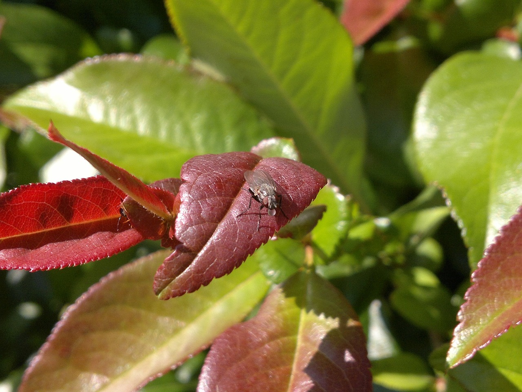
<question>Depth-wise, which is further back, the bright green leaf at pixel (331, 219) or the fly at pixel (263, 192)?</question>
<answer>the bright green leaf</answer>
